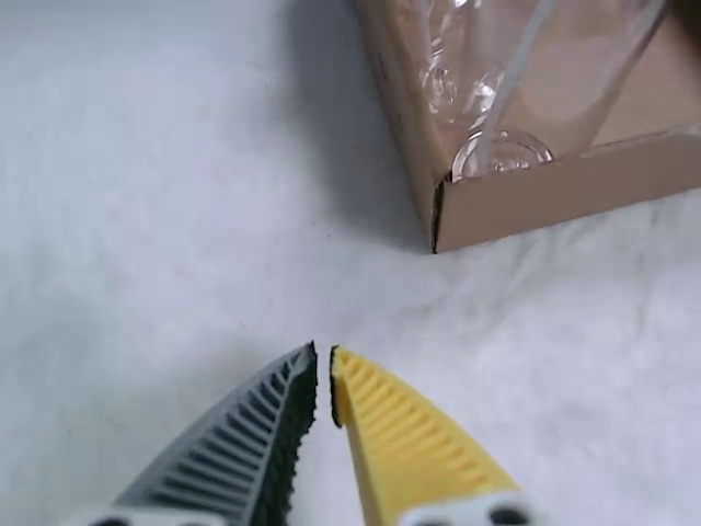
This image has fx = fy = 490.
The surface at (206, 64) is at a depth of 22 cm.
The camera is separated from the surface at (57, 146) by 22 cm.
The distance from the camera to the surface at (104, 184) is 21 cm.
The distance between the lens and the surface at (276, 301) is 18 cm.
